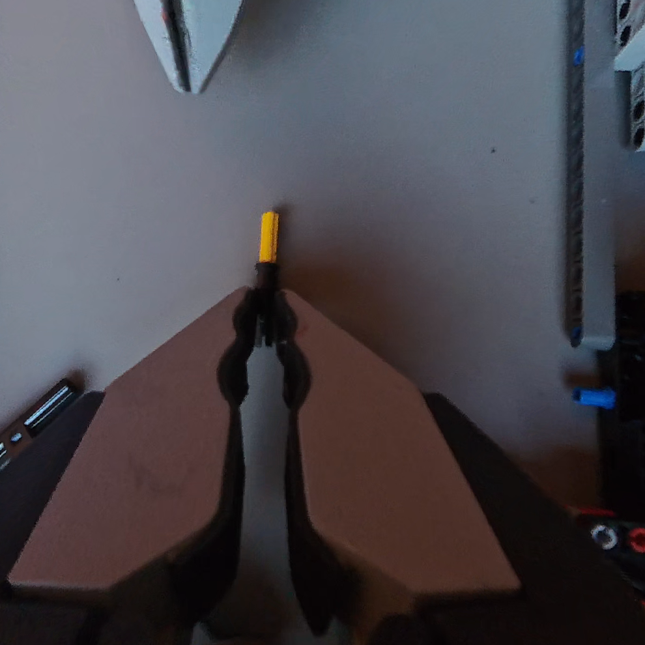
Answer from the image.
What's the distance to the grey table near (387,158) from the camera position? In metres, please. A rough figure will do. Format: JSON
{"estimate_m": 0.16}
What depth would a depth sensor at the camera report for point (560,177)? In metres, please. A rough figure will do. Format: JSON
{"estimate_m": 0.16}
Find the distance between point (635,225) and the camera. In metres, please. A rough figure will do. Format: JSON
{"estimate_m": 0.16}
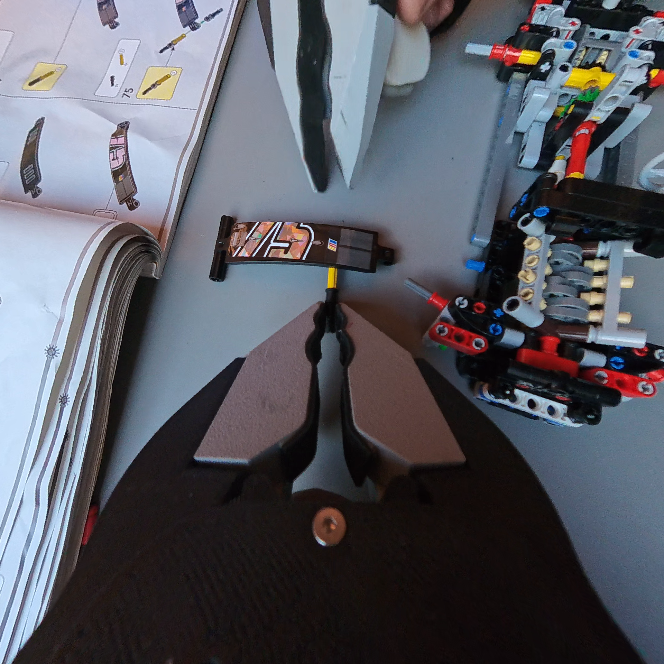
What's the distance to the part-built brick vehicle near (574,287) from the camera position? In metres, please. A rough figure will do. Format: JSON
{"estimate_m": 0.12}
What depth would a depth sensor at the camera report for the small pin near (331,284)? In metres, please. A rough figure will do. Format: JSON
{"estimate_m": 0.15}
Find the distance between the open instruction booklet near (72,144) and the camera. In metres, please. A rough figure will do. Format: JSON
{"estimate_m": 0.19}
